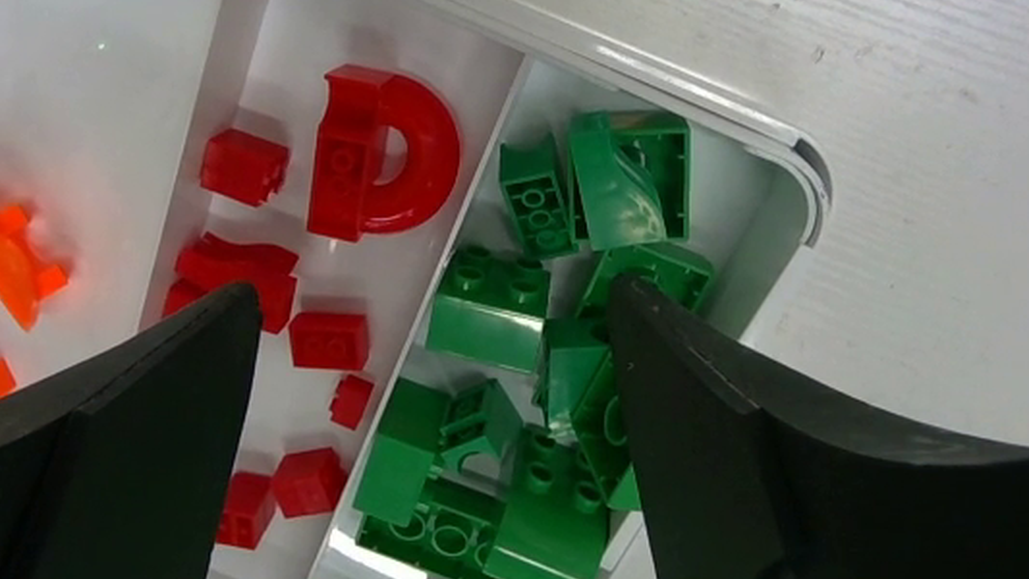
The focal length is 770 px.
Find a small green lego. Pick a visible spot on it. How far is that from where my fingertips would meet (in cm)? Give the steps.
Where the fingertips would meet: at (432, 295), depth: about 14.9 cm
Small green lego: at (487, 315), depth: about 21.3 cm
Forward = object depth - fingertip depth = 21.3 - 14.9 = 6.4 cm
Right of the fingertips: about 1.3 cm
Down from the fingertips: about 1.4 cm
Total distance = sqrt(forward^2 + right^2 + down^2) = sqrt(6.4^2 + 1.3^2 + 1.4^2) = 6.7 cm
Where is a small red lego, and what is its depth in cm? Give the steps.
Position in the image: (307, 481)
Opposite edges: (305, 453), (314, 514)
Size in pixels = sqrt((314 - 305)^2 + (514 - 453)^2) = 62 px
True size: about 2.1 cm
Distance = focal length * true size / size in pixels = 770 * 2.1 / 62 = 26.1 cm
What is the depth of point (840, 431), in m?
0.073
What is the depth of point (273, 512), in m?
0.284
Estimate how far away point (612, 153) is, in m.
0.185
